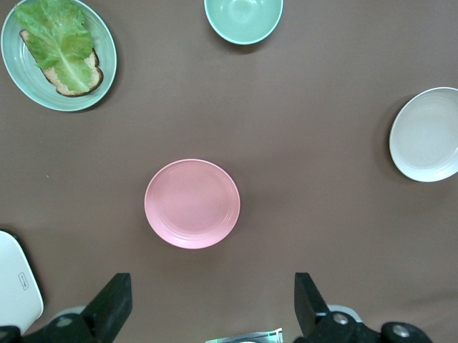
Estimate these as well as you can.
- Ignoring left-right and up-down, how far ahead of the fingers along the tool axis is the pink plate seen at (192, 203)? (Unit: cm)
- Roughly 44 centimeters.
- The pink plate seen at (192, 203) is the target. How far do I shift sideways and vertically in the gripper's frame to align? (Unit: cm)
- 8 centimeters to the left / 4 centimeters down.
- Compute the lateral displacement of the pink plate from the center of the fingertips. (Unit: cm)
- 8 centimeters to the left.
